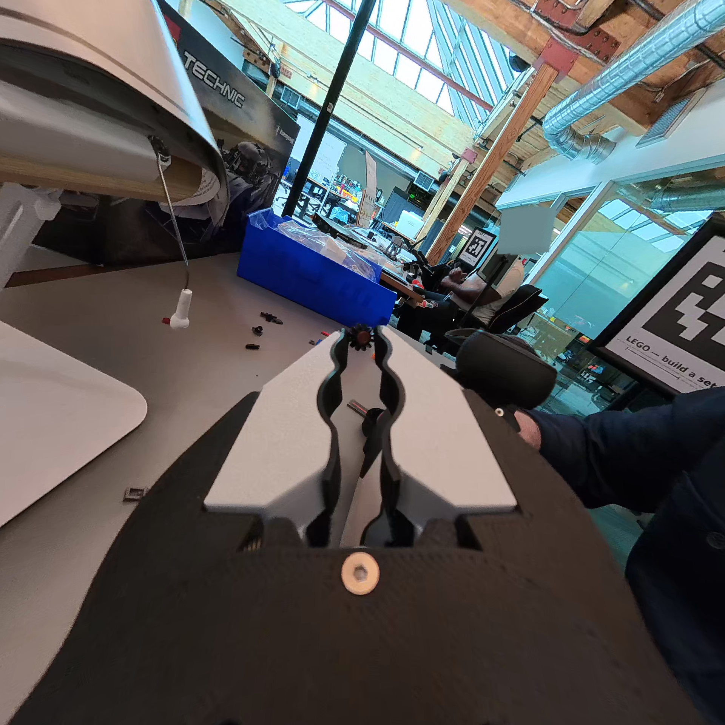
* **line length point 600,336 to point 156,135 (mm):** 840
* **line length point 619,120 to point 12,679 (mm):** 5113
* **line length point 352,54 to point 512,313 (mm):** 1415
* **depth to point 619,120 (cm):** 329.7
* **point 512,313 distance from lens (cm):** 176.1
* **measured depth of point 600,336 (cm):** 69.1
